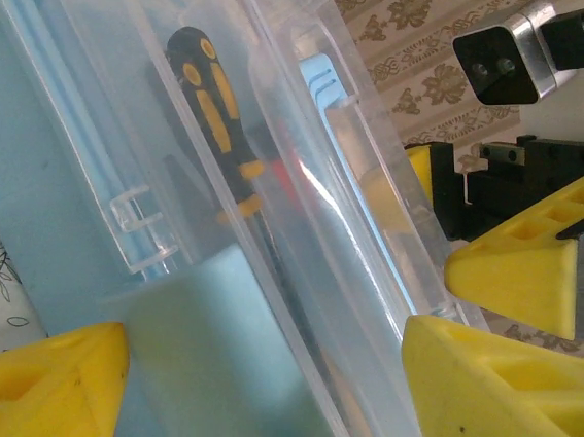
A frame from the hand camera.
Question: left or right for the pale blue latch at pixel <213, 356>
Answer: Easy: left.

